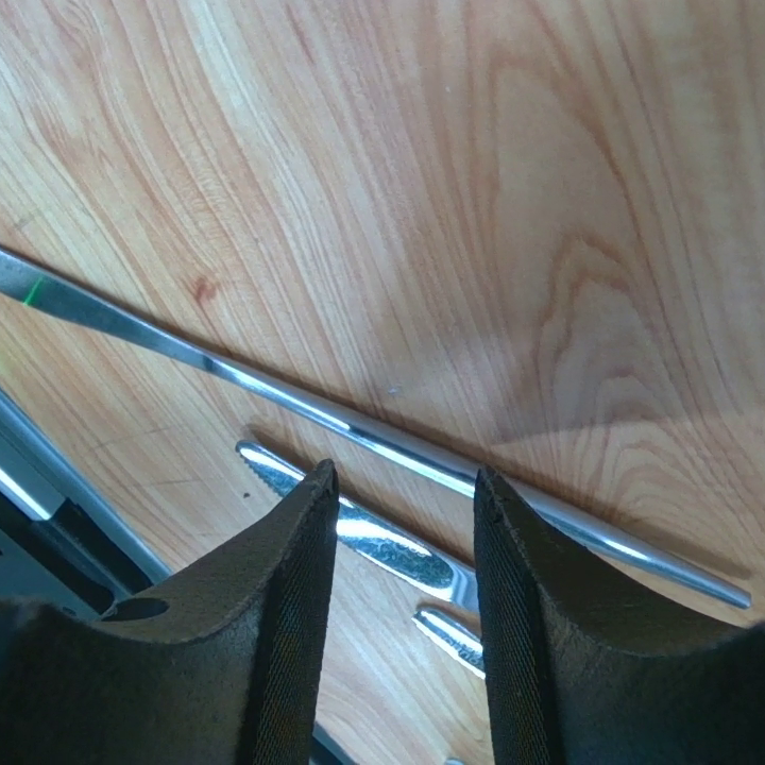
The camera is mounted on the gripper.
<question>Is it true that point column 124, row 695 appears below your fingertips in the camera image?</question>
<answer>Yep.</answer>
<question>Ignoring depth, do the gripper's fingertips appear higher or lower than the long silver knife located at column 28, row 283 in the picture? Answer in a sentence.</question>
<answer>In the picture, the gripper's fingertips appear lower than the long silver knife located at column 28, row 283.</answer>
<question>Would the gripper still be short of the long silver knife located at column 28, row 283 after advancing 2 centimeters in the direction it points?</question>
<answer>yep</answer>
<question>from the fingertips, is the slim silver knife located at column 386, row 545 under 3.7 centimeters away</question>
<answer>nope</answer>
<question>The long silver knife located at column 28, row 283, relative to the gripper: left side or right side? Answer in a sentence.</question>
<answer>The side of the gripper that the long silver knife located at column 28, row 283 is on is the left.</answer>
